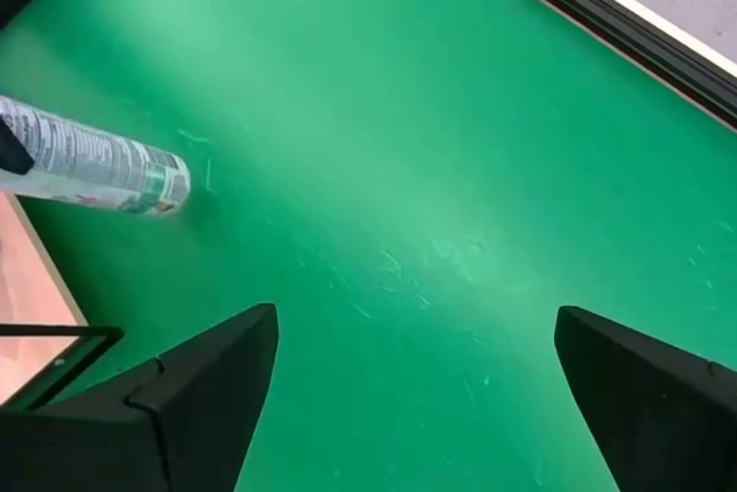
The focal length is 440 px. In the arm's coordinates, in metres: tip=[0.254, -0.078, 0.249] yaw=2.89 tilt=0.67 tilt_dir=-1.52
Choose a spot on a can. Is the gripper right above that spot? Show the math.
Can: at (79, 155)
Going straight down, the gripper lands at: (465, 357)
Gap right in the picture ≈ -0.249 m
Gap up in the picture ≈ 0.132 m
Picture right, in the arm's axes = (cos(yaw), sin(yaw)) = (cos(2.89), sin(2.89)) = (-0.969, 0.249)
Picture up, in the arm's axes = (-sin(yaw), cos(yaw)) = (-0.249, -0.969)
Move = gap right × picture right + gap up × picture up = -0.249 × (-0.969, 0.249) + 0.132 × (-0.249, -0.969) = (0.208, -0.190) m
New position = tip + move = (0.254, -0.078) + (0.208, -0.190) = (0.462, -0.268) m
Length of the move = √(0.208² + (-0.190)²) = 0.282 m
Lined up (within 0.02 m)? 0.282 ≥ 0.02, so no
